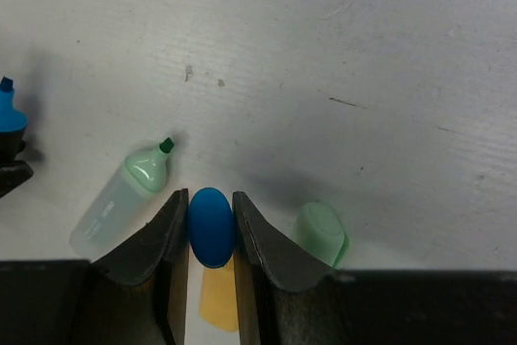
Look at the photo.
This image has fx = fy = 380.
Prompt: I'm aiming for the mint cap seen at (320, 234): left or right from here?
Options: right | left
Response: right

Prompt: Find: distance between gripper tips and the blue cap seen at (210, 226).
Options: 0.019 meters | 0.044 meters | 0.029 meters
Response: 0.029 meters

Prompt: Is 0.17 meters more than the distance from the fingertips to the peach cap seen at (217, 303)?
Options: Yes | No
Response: Yes

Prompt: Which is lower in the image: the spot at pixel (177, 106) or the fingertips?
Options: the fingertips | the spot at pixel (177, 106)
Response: the fingertips

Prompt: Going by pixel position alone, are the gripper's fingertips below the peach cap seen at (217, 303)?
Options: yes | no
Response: no

